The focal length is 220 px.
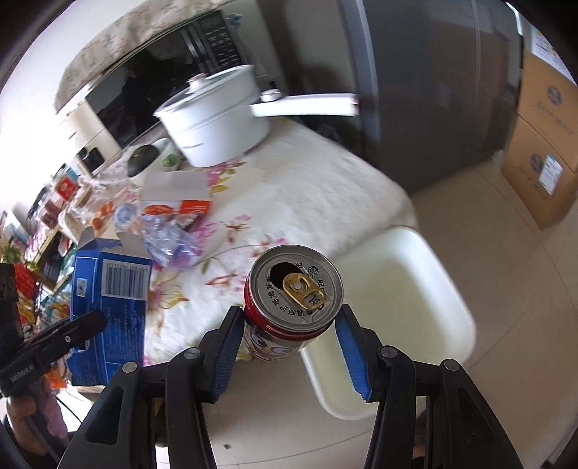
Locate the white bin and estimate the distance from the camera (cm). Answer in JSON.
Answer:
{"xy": [397, 288], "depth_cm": 37.8}

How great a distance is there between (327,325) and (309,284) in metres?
0.021

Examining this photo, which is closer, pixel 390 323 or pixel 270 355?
pixel 270 355

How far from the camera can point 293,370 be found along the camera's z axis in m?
0.480

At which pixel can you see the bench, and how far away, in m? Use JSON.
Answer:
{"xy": [325, 194], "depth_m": 0.314}

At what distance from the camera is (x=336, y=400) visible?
0.221m

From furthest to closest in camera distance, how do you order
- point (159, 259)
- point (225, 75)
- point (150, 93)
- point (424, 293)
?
point (150, 93), point (225, 75), point (424, 293), point (159, 259)

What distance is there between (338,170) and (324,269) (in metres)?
0.270

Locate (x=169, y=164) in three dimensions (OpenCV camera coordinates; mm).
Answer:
(-275, -204, 426)

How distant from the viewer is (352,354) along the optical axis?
3.35 inches

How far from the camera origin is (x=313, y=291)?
0.104m

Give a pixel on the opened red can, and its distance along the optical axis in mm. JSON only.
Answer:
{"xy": [292, 310], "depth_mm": 98}

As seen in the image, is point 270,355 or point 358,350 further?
point 270,355

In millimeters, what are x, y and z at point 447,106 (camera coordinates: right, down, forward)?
(405, -380, 370)

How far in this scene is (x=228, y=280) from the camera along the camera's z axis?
0.280m

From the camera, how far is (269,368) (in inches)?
19.51

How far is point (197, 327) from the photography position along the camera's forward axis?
0.839 ft

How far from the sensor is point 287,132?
44.7 centimetres

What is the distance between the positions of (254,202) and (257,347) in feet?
0.862

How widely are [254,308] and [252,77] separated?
0.464 m
